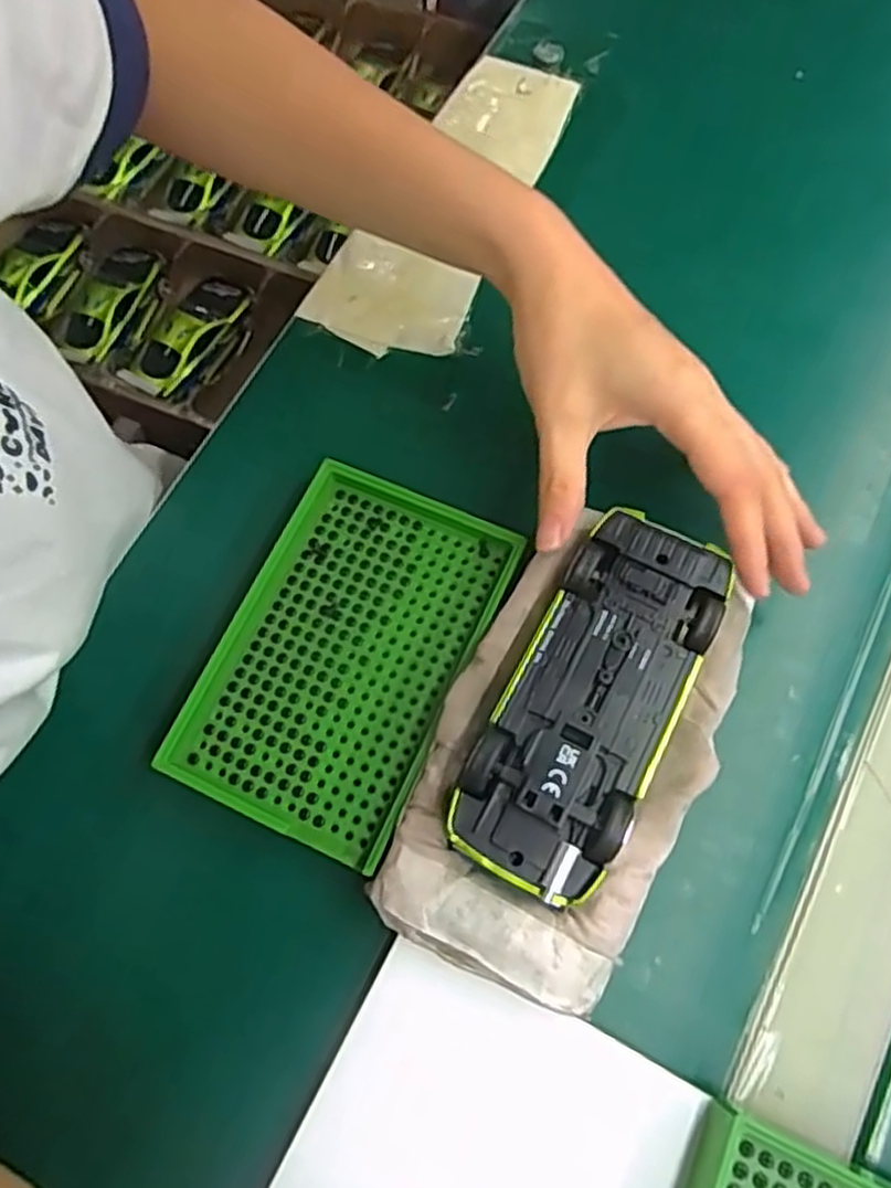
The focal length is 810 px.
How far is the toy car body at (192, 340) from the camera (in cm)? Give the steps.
Edge pixels: (241, 287), (147, 395)
Physical size ≈ 11.6 cm
Apparent size = √((241 - 147)² + (395 - 287)²) = 143 px
Distance = focal length × physical size / apparent size = 810 × 11.6 / 143 = 65.7 cm
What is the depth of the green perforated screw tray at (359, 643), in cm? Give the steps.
Edge pixels: (426, 496), (262, 825)
Physical size ≈ 14.2 cm
Apparent size = √((426 - 262)² + (825 - 496)²) = 368 px
Distance = focal length × physical size / apparent size = 810 × 14.2 / 368 = 31.3 cm
